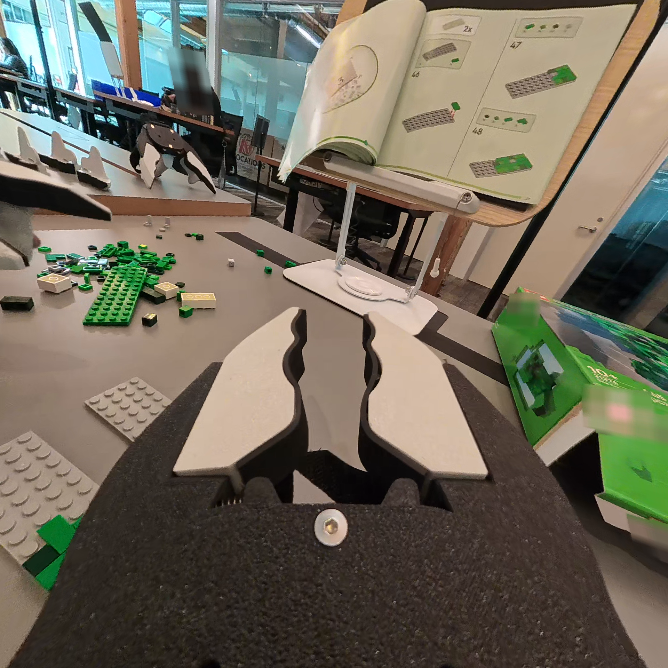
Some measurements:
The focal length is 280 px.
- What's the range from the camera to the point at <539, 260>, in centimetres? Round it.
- 311 cm
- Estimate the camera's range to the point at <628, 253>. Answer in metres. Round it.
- 2.77 m
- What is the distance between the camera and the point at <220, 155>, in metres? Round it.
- 3.08 m
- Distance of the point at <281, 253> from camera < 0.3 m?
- nope
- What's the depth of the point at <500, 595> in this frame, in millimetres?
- 42 mm
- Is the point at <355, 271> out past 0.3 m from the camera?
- yep
